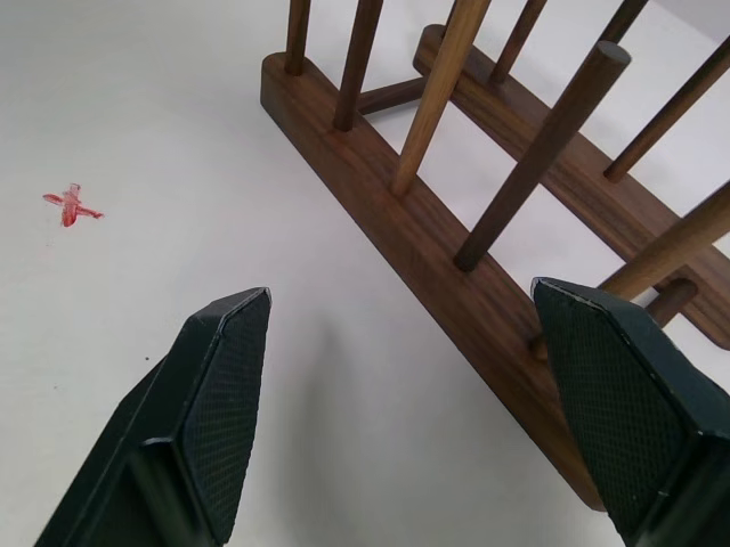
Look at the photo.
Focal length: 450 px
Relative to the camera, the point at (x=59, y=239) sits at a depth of 151 millimeters.
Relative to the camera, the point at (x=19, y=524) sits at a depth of 107 millimeters.
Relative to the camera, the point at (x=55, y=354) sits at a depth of 130 millimeters.
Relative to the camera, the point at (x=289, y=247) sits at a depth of 169 millimeters.
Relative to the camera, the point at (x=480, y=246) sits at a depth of 148 millimeters.
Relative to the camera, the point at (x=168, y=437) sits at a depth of 57 millimeters.
